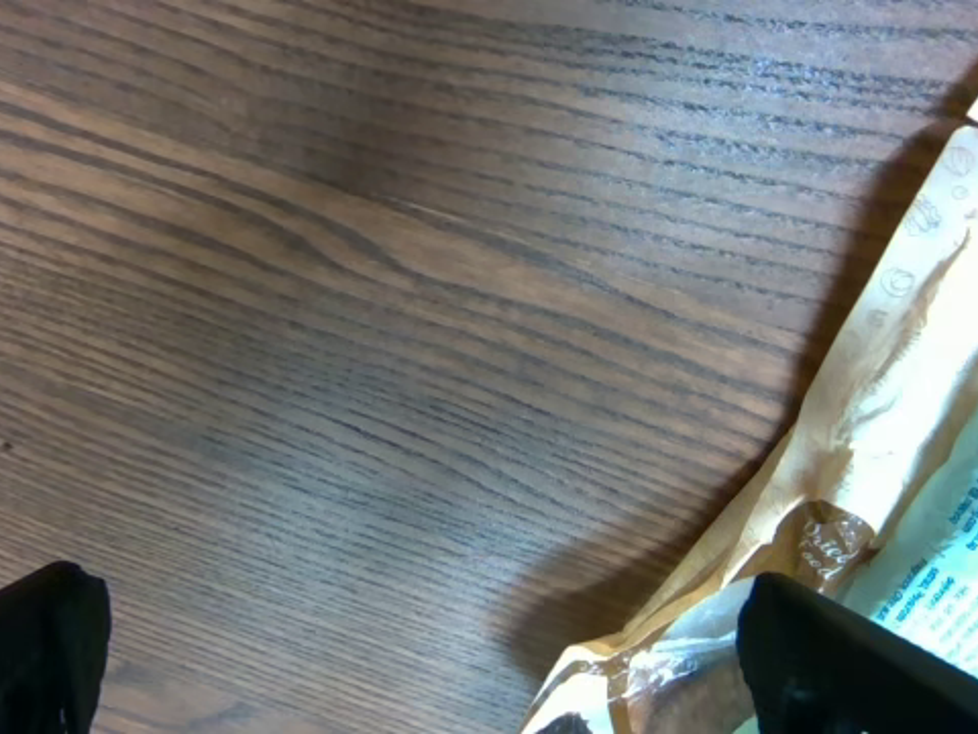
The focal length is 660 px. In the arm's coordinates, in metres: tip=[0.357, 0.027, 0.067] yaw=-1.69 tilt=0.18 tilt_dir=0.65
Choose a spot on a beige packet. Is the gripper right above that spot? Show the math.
Beige packet: at (958, 306)
Spot straight below the gripper: (450, 411)
Offset right in the picture ≈ 0.100 m
Offset up in the picture ≈ 0.034 m
Picture right, in the arm's axes = (cos(yaw), sin(yaw)) = (cos(-1.69), sin(-1.69)) = (-0.119, -0.993)
Picture up, in the arm's axes = (-sin(yaw), cos(yaw)) = (0.993, -0.119)
Move = offset right × picture right + offset up × picture up = 0.100 × (-0.119, -0.993) + 0.034 × (0.993, -0.119) = (0.022, -0.103) m
Target = tip + move = (0.357, 0.027) + (0.022, -0.103) = (0.379, -0.076) m
Distance to move = √(0.022² + (-0.103)²) = 0.105 m
Lined up (within 0.02 m)? 0.105 ≥ 0.02, so no
